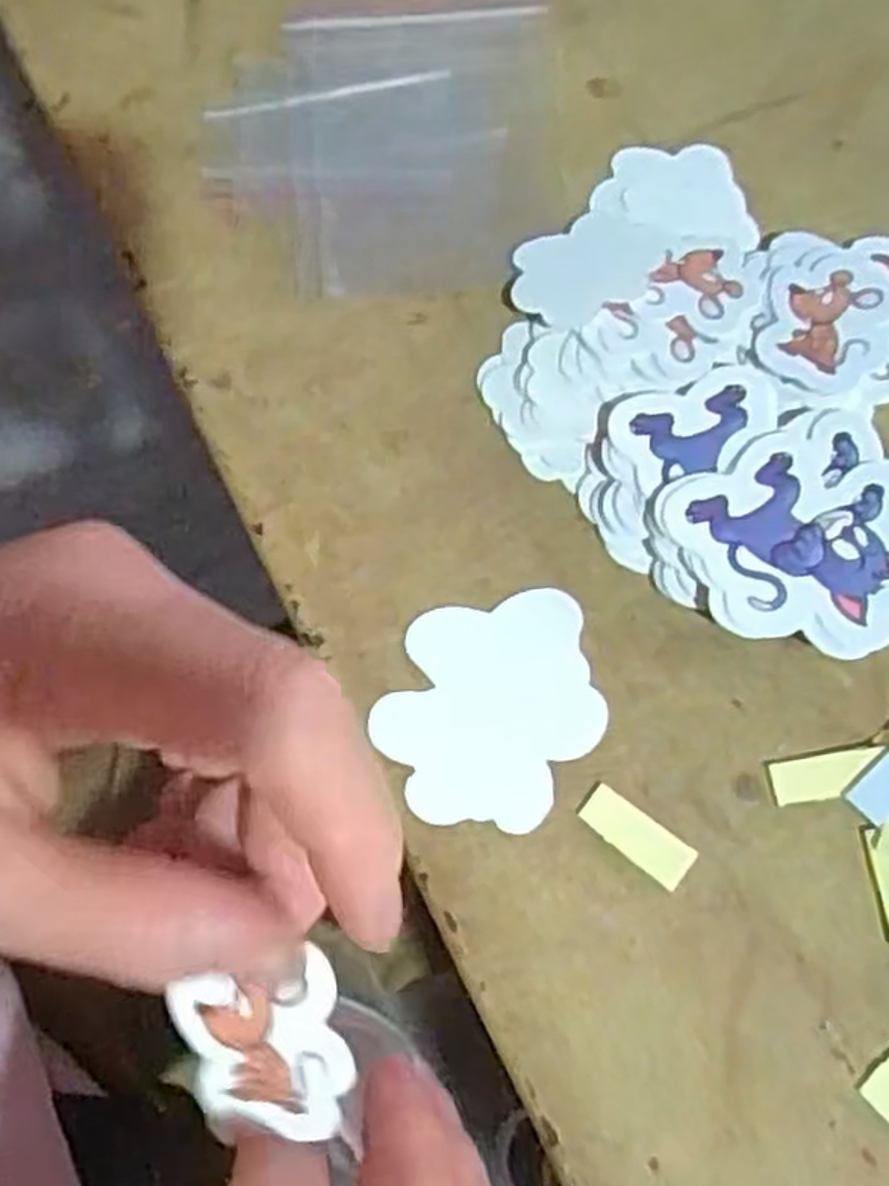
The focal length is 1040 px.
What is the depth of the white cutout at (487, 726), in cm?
25.4
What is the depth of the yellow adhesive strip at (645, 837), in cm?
24.6
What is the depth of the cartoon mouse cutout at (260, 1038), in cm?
19.5
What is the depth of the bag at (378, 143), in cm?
29.4
